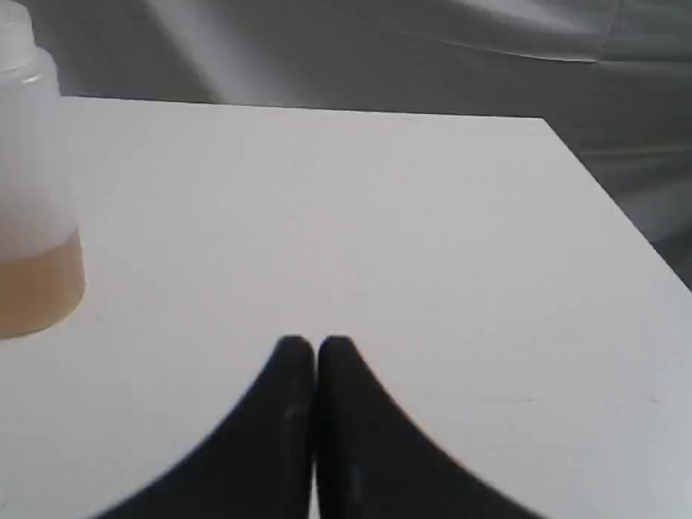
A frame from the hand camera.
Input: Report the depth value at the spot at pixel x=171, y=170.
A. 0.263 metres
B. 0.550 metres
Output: B.
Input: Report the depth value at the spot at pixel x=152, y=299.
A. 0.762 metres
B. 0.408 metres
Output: B.
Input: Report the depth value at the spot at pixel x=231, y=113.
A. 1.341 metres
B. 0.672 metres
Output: B.
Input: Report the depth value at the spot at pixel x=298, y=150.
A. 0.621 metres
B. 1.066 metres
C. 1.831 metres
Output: A.
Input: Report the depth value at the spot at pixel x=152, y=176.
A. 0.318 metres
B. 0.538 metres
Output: B.
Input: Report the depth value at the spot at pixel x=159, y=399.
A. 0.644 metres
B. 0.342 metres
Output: B.
